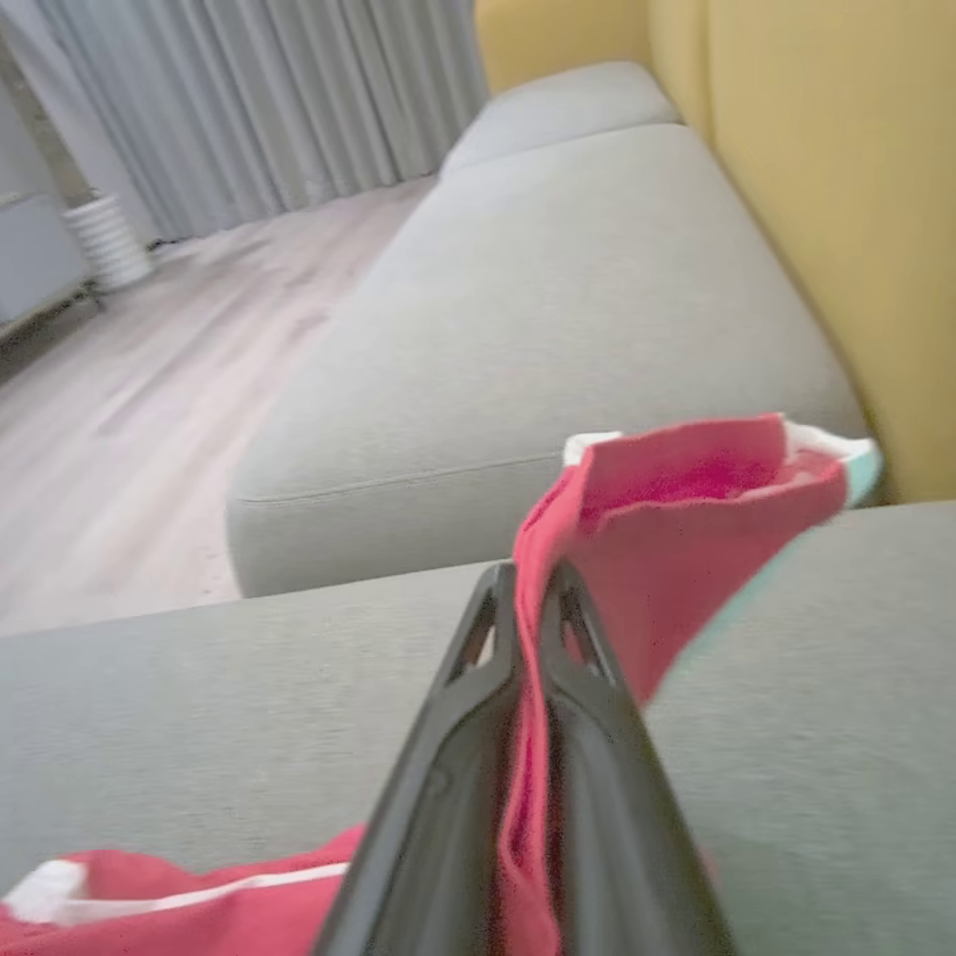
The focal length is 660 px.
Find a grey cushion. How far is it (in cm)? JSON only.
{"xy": [572, 303], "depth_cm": 63.2}
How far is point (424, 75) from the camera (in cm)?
299.0
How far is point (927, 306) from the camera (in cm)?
41.9
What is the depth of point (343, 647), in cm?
34.1
